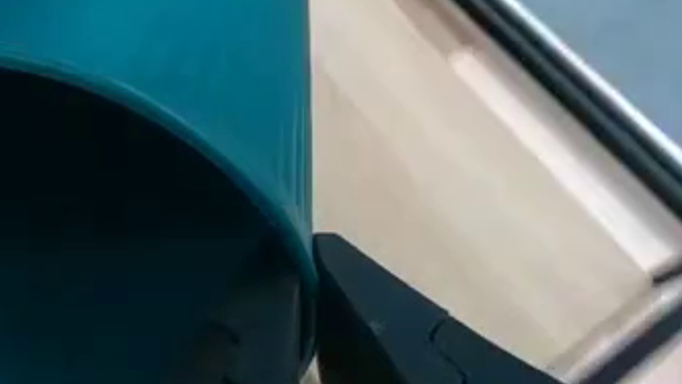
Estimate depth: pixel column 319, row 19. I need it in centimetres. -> 48.1 centimeters.
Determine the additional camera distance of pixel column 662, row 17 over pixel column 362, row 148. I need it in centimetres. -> 113.9 centimeters.
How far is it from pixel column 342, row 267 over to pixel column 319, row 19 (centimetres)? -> 41.1 centimeters.
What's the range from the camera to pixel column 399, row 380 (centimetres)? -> 6.9 centimeters.
